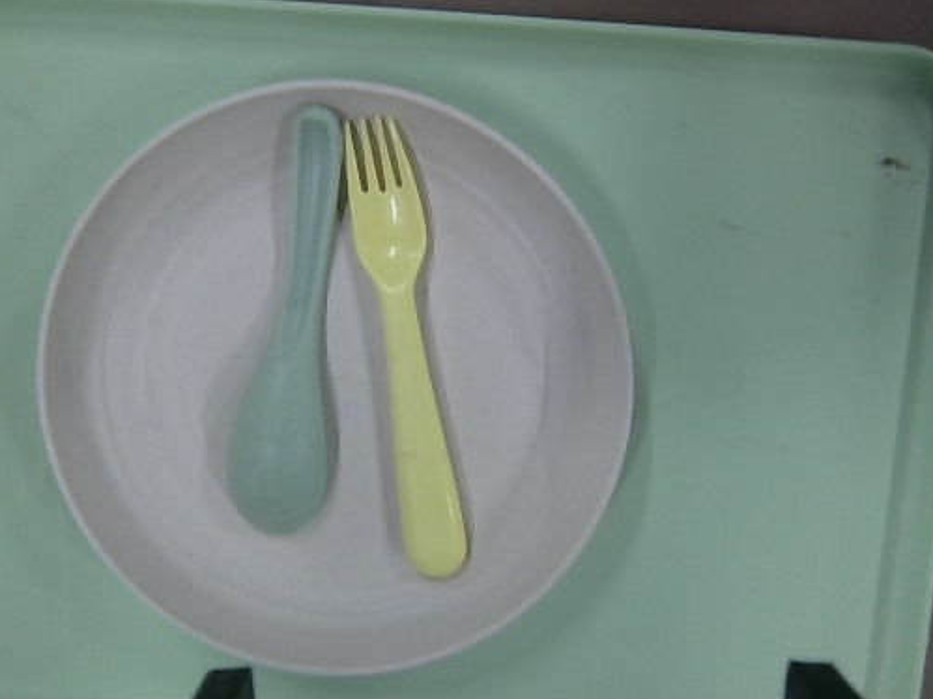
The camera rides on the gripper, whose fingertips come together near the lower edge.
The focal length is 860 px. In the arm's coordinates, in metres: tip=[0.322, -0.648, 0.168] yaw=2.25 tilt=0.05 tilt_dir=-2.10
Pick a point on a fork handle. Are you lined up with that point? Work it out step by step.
Fork handle: at (429, 496)
Going straight down, the gripper lands at: (493, 510)
Error right in the picture ≈ -0.023 m
Error up in the picture ≈ 0.008 m
Picture right, in the arm's axes = (cos(yaw), sin(yaw)) = (cos(2.25), sin(2.25)) = (-0.628, 0.778)
Picture up, in the arm's axes = (-sin(yaw), cos(yaw)) = (-0.778, -0.628)
Move = error right · picture right + error up · picture up = -0.023 · (-0.628, 0.778) + 0.008 · (-0.778, -0.628) = (0.008, -0.023) m
Target = tip + move = (0.322, -0.648) + (0.008, -0.023) = (0.330, -0.671) m
Length of the move = √(0.008² + (-0.023)²) = 0.024 m
Lined up (within 0.02 m)? 0.024 ≥ 0.02, so no
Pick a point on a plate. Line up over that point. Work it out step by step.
Plate: at (157, 313)
Going straight down, the gripper lands at: (493, 510)
Error right in the picture ≈ -0.119 m
Error up in the picture ≈ 0.075 m
Picture right, in the arm's axes = (cos(yaw), sin(yaw)) = (cos(2.25), sin(2.25)) = (-0.628, 0.778)
Picture up, in the arm's axes = (-sin(yaw), cos(yaw)) = (-0.778, -0.628)
Move = error right · picture right + error up · picture up = -0.119 · (-0.628, 0.778) + 0.075 · (-0.778, -0.628) = (0.016, -0.140) m
Target = tip + move = (0.322, -0.648) + (0.016, -0.140) = (0.338, -0.788) m
Length of the move = √(0.016² + (-0.140)²) = 0.141 m
Lined up to begin with (within 0.02 m)? 0.141 ≥ 0.02, so no
